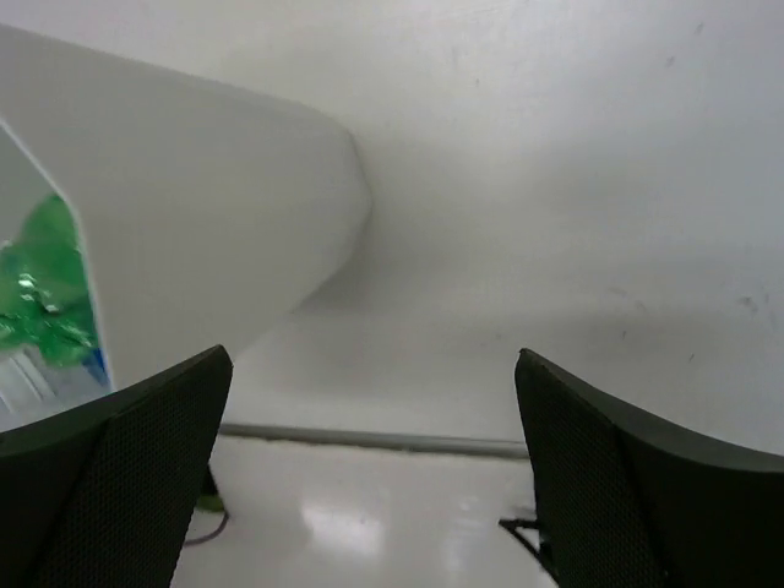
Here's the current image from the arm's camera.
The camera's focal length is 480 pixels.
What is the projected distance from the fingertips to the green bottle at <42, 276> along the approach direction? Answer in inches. 2.7 inches
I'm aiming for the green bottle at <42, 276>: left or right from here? Left
